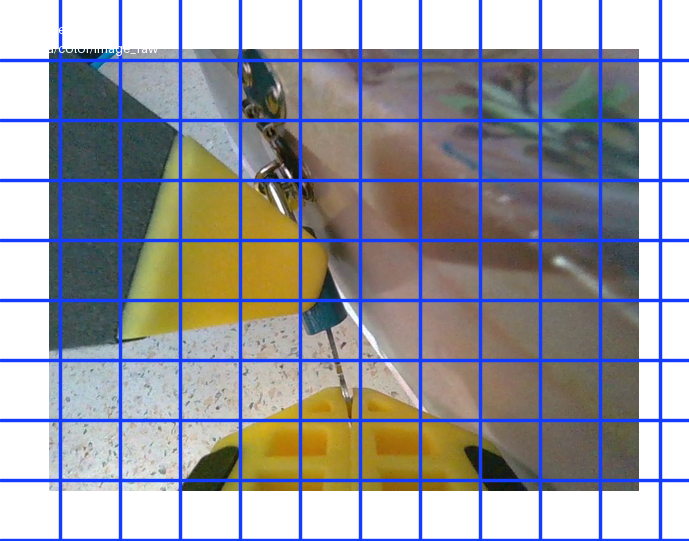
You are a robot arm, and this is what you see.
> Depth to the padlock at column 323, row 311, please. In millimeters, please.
The camera is 97 mm from the padlock at column 323, row 311.
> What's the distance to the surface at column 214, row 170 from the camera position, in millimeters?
Depth: 64 mm.
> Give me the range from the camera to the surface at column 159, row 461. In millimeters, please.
Around 175 mm.
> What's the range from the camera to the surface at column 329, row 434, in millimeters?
Estimated at 69 mm.
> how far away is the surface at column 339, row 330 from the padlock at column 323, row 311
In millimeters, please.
approx 80 mm
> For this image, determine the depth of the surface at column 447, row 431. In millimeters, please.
Roughly 69 mm from the viewpoint.
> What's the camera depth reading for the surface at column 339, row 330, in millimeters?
Its depth is about 176 mm.
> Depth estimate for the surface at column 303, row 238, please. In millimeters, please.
85 mm or so.
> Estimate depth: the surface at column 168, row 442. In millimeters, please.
Around 178 mm.
